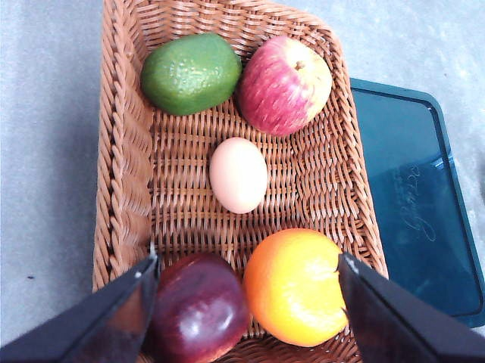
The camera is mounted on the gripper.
Q: narrower than 74 millimeters, the egg at (239, 175)? Reply YES or NO.
A: YES
Q: What is the distance between the camera and the egg at (239, 175)? (in millimeters)
A: roughly 251 millimeters
Q: depth from camera for the basket at (125, 151)
(in millimeters)
A: roughly 210 millimeters
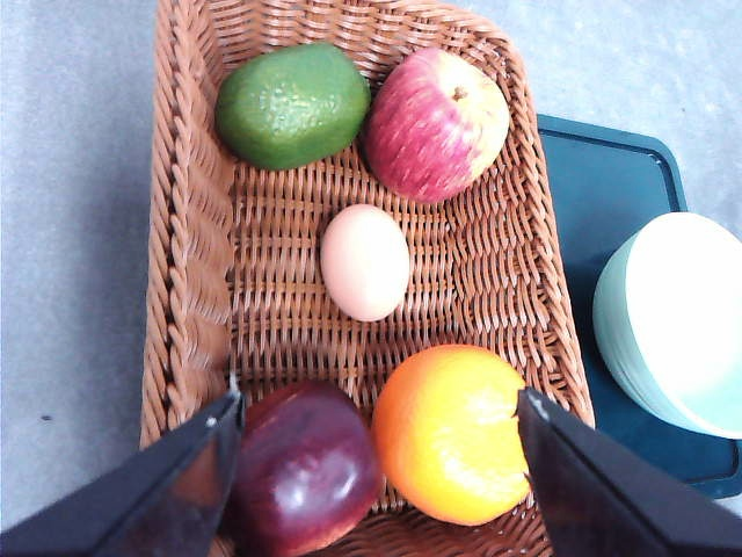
Q: narrower than 28 millimeters, the apple at (437, 123)? Reply YES or NO.
A: NO
Q: What is the distance between the camera and the apple at (437, 123)? (in millimeters)
A: roughly 253 millimeters
Q: depth from camera for the orange at (449, 433)
(in millimeters)
A: roughly 220 millimeters
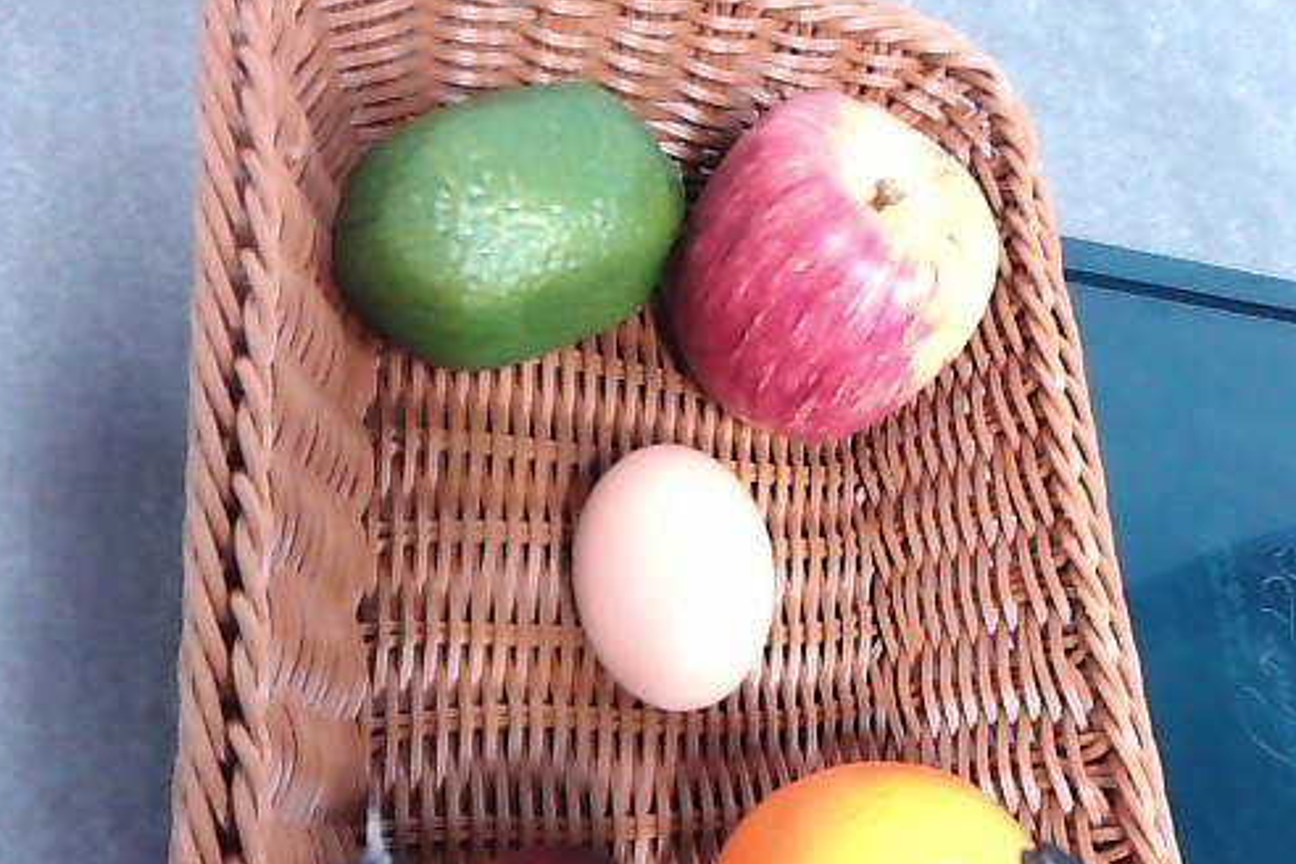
Q: What is the distance between the camera and the green fruit at (509, 222)? (in millimeters)
A: roughly 242 millimeters
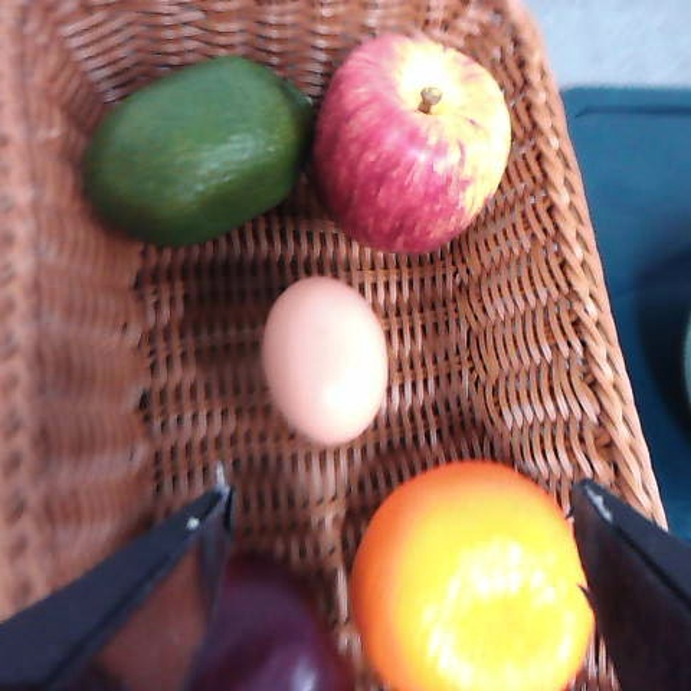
Q: What is the distance between the camera and the green fruit at (197, 147)? (in millimeters)
A: roughly 211 millimeters
